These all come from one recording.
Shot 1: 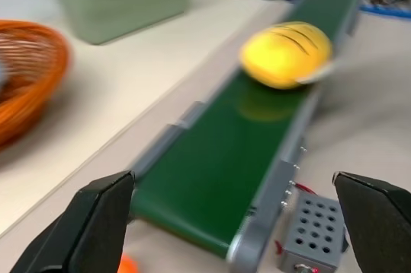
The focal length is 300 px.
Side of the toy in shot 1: right.
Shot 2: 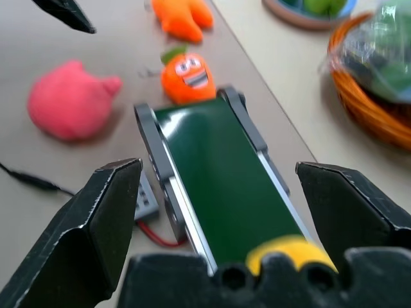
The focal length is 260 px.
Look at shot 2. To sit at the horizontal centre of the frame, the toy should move right.
